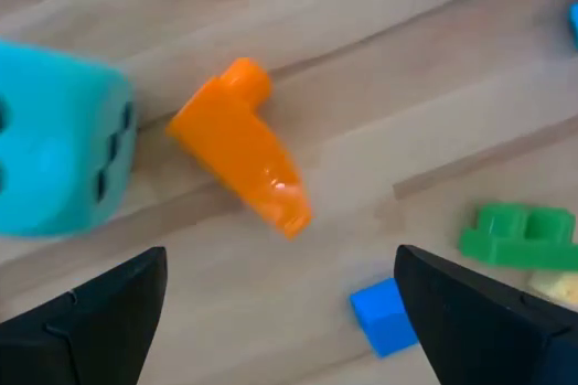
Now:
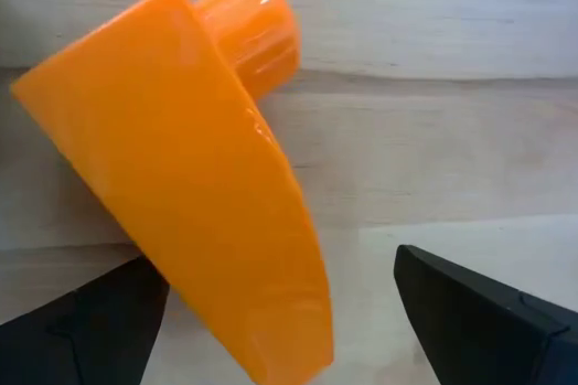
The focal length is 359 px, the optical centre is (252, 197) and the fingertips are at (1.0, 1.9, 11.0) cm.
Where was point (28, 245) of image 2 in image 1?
[182, 192]
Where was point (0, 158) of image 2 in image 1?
[166, 157]
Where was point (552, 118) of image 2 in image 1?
[438, 33]
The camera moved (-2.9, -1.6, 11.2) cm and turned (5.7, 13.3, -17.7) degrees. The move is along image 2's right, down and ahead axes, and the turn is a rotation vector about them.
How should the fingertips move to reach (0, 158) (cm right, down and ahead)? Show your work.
Same point in image 1: (166, 157)
Lens distortion: small
Without the rotation = (166, 157) rotated by (-5.7, -13.3, 17.7) degrees = (86, 151)
Disparity in x = 86 - 0 = 86 px
Pixels from centre = 86 - 252 = -166 px
Depth = (focal length * move right - pixels from centre * move ahead) / disparity = (359 * (-2.9) - (-166) * 11.2) / 86 = (-1041.1 - (-1859.2)) / 86 = 818.1 / 86 = 9.5 cm
Right of the camera = (x - centre x) * depth / focal length = (0 - 252) * 9.5 / 359 = -6.7 cm
Down from the camera = (y - centre y) * depth / focal length = (158 - 197) * 9.5 / 359 = -1.0 cm
Offset = (right, down, depth) - fingertips = (-6.7, -1.0, 9.5) - (1.0, 1.9, 11.0) = (-7.7, -2.9, -1.5) cm
If I closed now, would that point be between the fingertips? no
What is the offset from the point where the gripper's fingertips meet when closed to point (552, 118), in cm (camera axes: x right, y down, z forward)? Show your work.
Same point in image 1: (438, 33)
Lens distortion: small
Without the rotation = (438, 33) rotated by (-5.7, -13.3, 17.7) degrees = (369, 131)
Disparity in x = 369 - 552 = -183 px
Pixels from centre = 369 - 252 = 117 px
Depth = (focal length * move right - pixels from centre * move ahead) / disparity = (359 * (-2.9) - 117 * 11.2) / (-183) = (-1041.1 - 1310.4) / (-183) = -2351.5 / (-183) = 12.8 cm
Right of the camera ≈ 10.9 cm
Down from the camera ≈ -2.9 cm
Offset = (right, down, depth) - fingertips = (10.9, -2.9, 12.8) - (1.0, 1.9, 11.0) = (9.9, -4.8, 1.8) cm
If I closed now, would that point be between the fingertips? no
